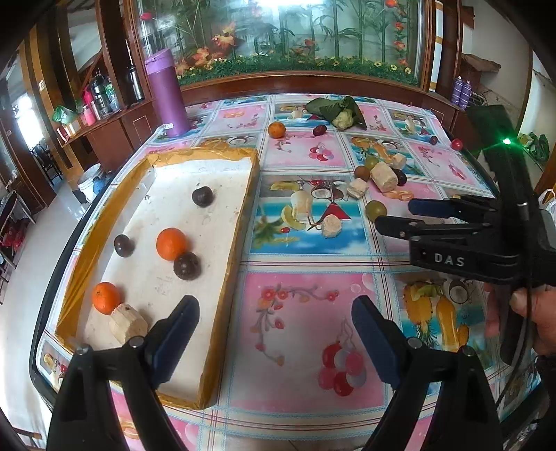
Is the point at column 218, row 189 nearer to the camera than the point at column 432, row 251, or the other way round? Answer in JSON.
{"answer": "point at column 432, row 251"}

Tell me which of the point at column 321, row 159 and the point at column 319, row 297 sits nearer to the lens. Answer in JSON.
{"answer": "point at column 319, row 297"}

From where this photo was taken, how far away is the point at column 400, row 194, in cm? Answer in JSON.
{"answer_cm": 25.3}

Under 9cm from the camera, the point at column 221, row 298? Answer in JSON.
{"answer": false}

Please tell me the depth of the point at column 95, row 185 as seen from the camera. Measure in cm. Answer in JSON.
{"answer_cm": 119.2}

